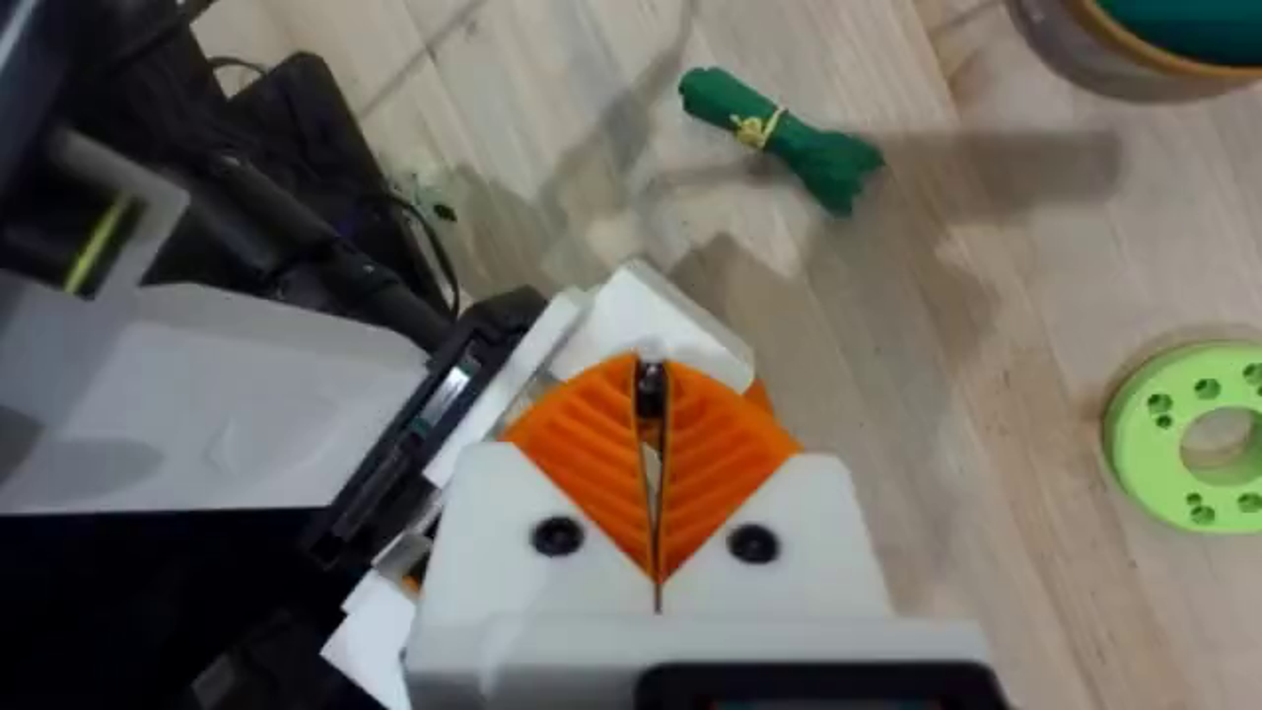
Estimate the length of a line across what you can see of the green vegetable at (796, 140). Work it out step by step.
Actual size: about 9.6 cm
Opposite edges: (692, 69), (862, 185)
Apparent size = sqrt((862 - 692)^2 + (185 - 69)^2) = 206 px
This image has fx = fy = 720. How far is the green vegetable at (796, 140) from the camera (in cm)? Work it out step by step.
Depth = focal length * actual size / apparent size = 720 * 9.6 / 206 = 33.6 cm
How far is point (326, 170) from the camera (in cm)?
41.0
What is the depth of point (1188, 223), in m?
0.324
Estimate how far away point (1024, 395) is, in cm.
35.8
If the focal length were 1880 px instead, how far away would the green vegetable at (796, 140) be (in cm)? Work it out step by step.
Depth = focal length * actual size / apparent size = 1880 * 9.6 / 206 = 87.6 cm
